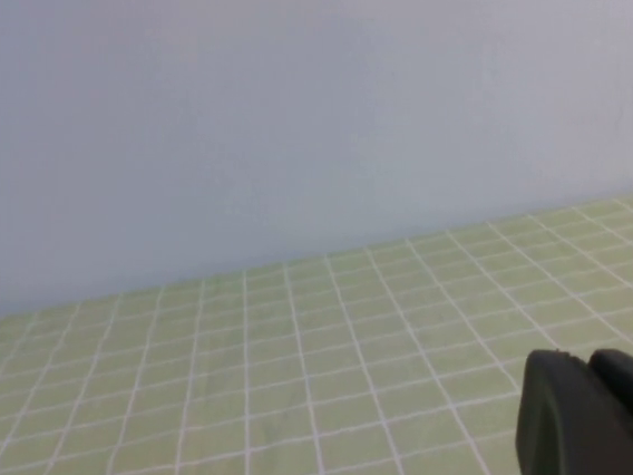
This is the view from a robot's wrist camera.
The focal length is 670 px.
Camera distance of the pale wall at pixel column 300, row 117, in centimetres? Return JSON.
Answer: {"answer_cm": 70.8}
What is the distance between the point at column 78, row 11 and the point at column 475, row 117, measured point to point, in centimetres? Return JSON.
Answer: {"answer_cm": 41.3}
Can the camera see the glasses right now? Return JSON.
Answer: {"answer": false}
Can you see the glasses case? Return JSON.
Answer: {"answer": false}
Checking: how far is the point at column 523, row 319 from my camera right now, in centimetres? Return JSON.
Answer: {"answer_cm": 54.9}
